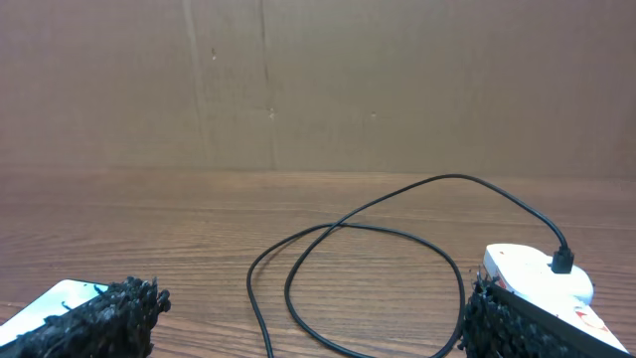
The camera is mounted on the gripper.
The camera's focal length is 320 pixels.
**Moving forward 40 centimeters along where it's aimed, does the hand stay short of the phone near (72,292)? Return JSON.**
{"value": false}

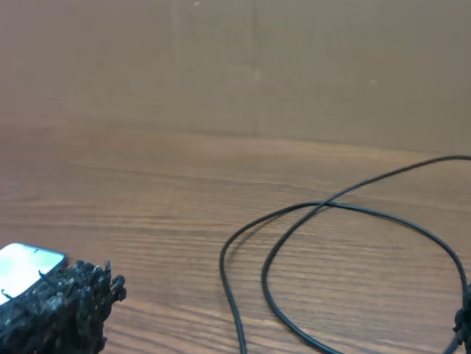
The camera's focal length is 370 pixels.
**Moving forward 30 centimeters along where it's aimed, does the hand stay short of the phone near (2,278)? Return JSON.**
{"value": false}

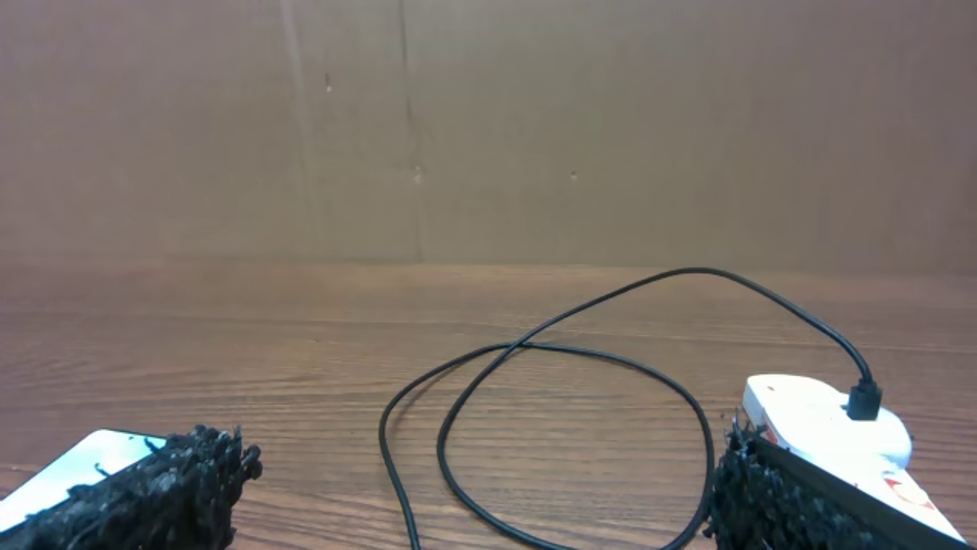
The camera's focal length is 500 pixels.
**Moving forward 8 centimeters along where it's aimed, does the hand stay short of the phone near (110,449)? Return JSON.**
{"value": true}

